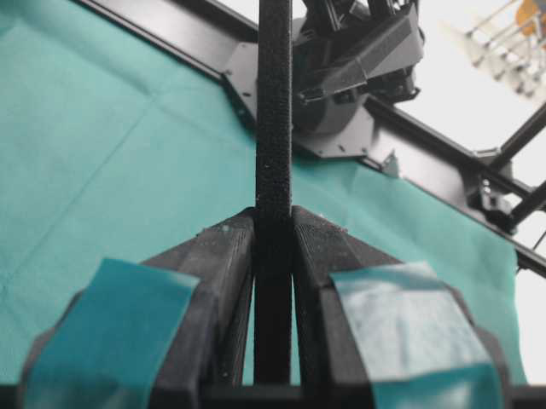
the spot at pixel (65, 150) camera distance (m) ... 0.470
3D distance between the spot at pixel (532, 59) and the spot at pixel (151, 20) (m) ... 3.240
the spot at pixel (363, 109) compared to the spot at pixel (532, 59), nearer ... spot at pixel (363, 109)
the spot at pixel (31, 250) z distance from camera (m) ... 0.391
